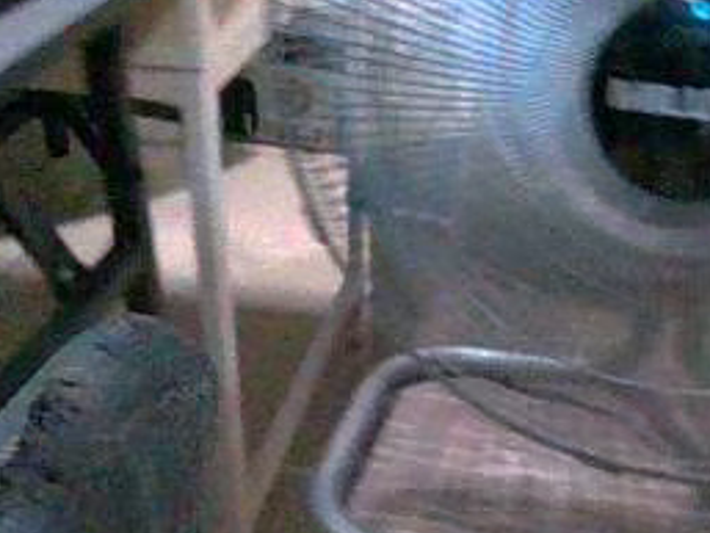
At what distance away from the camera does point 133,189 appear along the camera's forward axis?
0.79m

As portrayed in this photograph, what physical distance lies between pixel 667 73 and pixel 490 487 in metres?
0.30

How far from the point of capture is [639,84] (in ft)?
1.45

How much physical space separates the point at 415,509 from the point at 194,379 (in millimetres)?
557

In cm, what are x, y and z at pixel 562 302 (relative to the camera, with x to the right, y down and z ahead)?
(10.0, 1.7, 52.9)

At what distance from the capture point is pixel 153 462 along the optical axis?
88 mm

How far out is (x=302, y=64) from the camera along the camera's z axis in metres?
0.54

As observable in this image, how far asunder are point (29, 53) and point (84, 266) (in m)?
0.22

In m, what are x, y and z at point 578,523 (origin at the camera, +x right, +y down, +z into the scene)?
(0.126, 0.145, 0.616)

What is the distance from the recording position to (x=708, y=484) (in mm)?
592

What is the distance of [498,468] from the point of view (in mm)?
662

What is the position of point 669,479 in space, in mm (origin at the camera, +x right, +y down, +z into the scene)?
(172, 116, 592)

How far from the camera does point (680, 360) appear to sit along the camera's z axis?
53.1 centimetres

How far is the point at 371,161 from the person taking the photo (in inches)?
21.48

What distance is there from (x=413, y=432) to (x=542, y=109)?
0.29 metres

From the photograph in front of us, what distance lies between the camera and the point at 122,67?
0.76 m
